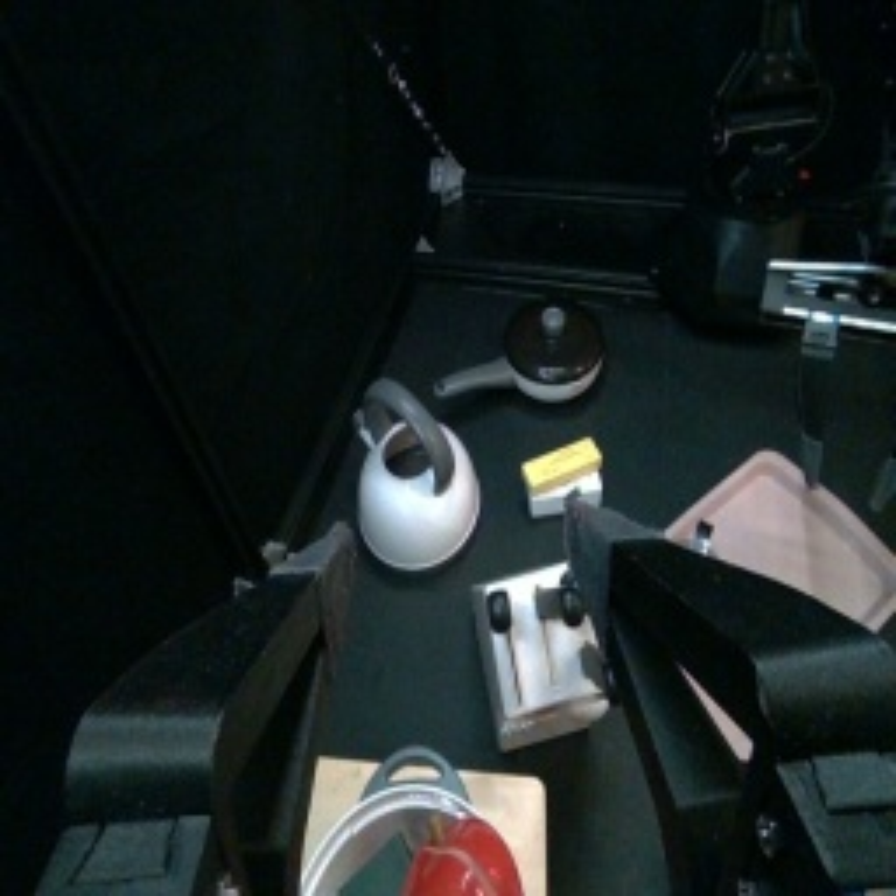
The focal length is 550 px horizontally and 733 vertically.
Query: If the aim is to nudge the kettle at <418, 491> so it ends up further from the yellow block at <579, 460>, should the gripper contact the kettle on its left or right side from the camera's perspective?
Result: right
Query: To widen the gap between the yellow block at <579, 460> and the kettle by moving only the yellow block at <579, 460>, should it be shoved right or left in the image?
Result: right
